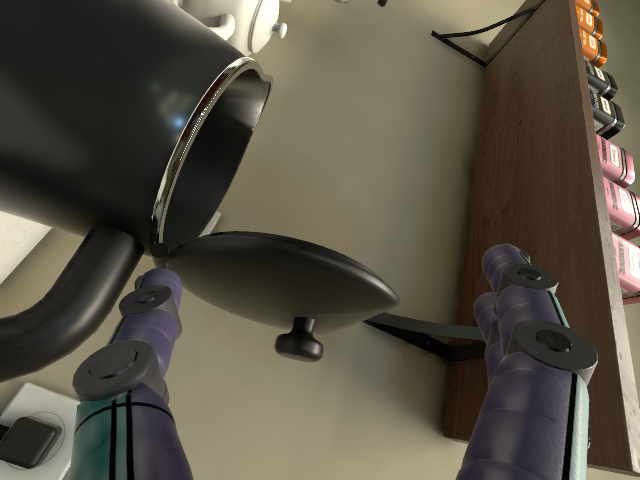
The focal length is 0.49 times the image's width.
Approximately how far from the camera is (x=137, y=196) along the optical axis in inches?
5.16

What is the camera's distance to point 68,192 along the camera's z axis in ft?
0.427

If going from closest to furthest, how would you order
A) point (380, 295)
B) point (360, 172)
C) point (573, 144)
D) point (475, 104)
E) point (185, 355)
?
point (380, 295)
point (185, 355)
point (573, 144)
point (360, 172)
point (475, 104)

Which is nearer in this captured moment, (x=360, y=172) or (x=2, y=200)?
(x=2, y=200)

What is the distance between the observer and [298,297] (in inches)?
5.41

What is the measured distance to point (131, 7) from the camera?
0.422 feet

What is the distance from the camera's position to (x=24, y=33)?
0.368 feet

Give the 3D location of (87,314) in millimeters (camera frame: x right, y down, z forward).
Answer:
(-93, 30, 130)

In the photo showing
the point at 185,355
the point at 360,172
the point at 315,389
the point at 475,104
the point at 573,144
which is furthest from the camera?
the point at 475,104

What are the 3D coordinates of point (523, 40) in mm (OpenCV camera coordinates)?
(499, -489, 798)

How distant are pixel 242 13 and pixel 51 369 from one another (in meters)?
0.471

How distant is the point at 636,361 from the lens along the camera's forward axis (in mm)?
663

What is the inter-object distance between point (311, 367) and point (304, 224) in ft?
0.729

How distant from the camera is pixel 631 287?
1.383 ft

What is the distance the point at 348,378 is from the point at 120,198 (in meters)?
0.412

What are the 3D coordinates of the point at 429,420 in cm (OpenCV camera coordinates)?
(16.0, 26.4, 47.6)

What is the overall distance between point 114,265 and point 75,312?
23 mm

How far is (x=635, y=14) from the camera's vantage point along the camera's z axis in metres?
1.694

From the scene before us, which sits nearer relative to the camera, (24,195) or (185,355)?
(24,195)

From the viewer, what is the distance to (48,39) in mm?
114

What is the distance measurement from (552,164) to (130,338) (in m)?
0.613

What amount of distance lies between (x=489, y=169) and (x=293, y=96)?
430 mm
